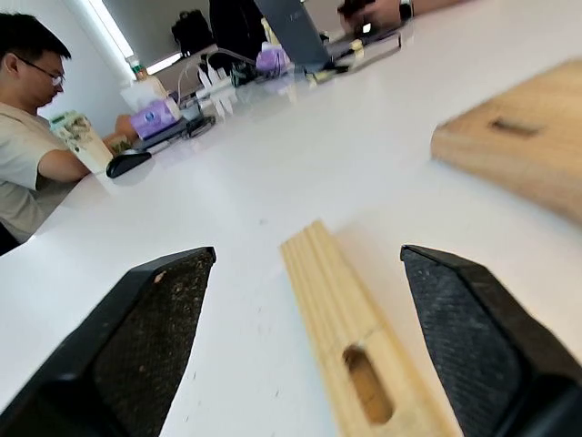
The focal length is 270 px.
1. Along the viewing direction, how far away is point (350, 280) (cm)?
14.8 cm.
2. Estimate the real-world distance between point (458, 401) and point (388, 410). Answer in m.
0.040 m.
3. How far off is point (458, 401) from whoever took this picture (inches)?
2.6 in.
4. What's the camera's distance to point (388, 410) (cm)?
9.9 cm.
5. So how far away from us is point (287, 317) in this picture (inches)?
6.2 in.
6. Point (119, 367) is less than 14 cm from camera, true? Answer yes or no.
Yes.
